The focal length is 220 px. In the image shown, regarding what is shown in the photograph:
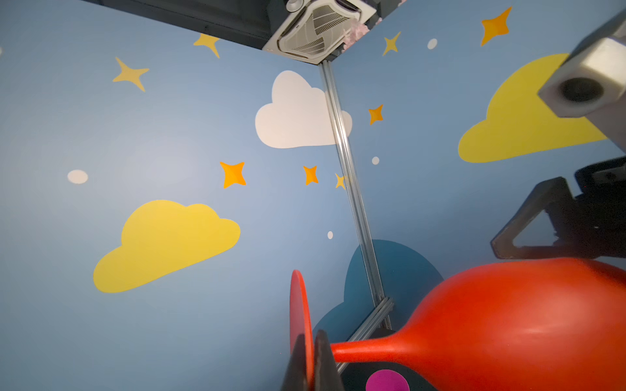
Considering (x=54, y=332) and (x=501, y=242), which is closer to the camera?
(x=501, y=242)

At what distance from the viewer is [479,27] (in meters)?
0.486

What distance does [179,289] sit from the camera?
0.416 metres

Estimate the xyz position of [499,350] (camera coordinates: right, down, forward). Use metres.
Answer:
(0.076, 0.049, 0.087)

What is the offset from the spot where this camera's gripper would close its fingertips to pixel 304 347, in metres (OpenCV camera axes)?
(-0.001, -0.006, -0.013)

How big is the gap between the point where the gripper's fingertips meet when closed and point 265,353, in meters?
0.513

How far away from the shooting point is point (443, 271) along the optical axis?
67.8 cm

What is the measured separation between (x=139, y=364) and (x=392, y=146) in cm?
76.2

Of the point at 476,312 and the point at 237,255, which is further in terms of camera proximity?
the point at 237,255

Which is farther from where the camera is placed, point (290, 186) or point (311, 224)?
point (311, 224)

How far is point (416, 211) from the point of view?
683mm

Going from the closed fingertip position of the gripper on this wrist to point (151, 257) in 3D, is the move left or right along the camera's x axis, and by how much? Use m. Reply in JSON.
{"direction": "left", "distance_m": 0.277}

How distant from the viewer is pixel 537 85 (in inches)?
17.75

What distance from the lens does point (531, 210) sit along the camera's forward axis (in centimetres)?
18.1

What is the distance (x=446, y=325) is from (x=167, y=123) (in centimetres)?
51.1

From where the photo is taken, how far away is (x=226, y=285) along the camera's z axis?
0.477 meters

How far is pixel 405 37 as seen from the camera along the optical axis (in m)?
0.582

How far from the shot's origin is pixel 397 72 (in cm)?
61.7

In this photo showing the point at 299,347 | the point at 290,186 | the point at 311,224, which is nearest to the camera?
the point at 299,347

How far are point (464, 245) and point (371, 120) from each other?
0.442 meters

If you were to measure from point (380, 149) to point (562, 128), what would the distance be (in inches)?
15.15

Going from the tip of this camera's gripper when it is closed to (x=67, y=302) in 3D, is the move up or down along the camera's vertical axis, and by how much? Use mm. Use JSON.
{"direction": "down", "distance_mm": 62}

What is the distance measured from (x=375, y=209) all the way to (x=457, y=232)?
0.819 feet

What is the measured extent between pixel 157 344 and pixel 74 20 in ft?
1.674

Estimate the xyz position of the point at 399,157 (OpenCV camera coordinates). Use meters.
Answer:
(0.282, -0.172, 0.674)

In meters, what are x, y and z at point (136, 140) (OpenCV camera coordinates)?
(-0.303, -0.127, 0.388)

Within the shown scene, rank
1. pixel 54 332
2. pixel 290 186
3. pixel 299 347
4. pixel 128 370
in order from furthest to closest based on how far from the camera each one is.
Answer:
pixel 290 186 → pixel 128 370 → pixel 54 332 → pixel 299 347
